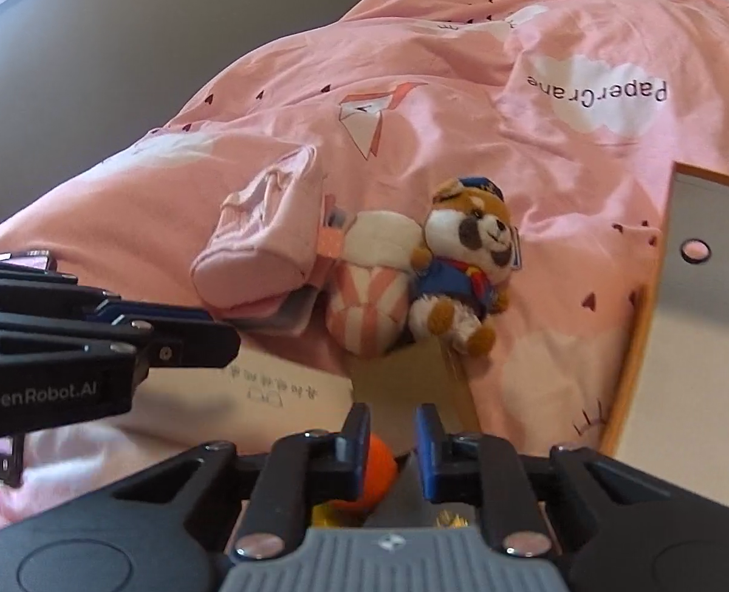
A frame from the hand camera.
1. I'd like the distance from the camera to the bed at (524, 140).
a) 0.258 meters
b) 0.688 meters
c) 0.421 meters
c
2. Depth to the pink pouch at (263, 238), please.
a) 0.248 meters
b) 0.512 meters
a
3. Say the depth of pixel (580, 563).
a) 0.027 meters
b) 0.009 meters
c) 0.016 meters
d) 0.047 meters
d
4. Check the photo: how much farther is pixel (272, 427) than pixel (225, 477)?
a) 0.159 meters
b) 0.096 meters
a
